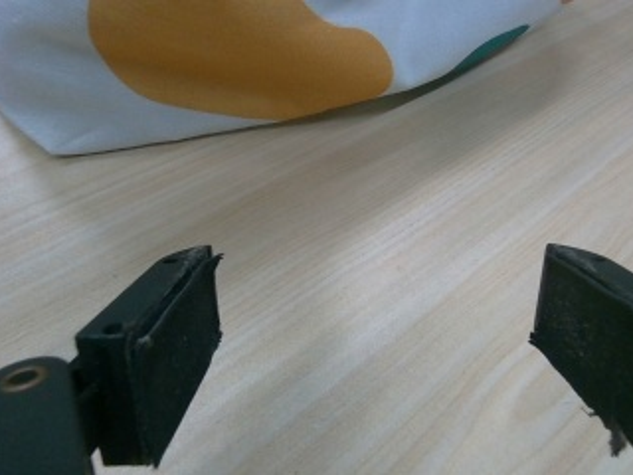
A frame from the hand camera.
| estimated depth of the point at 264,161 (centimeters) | 18.6 |
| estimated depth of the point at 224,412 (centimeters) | 12.8 |
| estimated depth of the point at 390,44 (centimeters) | 17.9 |
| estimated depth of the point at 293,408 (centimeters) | 13.0 |
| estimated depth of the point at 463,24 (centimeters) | 18.8 |
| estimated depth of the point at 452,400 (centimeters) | 13.4 |
